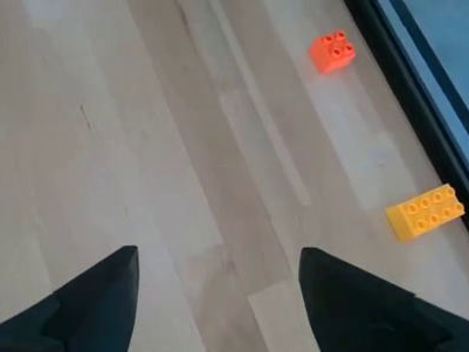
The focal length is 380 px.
The orange brick @ (418, 215) is roughly 0.030m across.
Lengthwise, the orange brick @ (418, 215) comes in at around 0.068m.
The camera sees the orange brick @ (418, 215) at a depth of 0.344m.
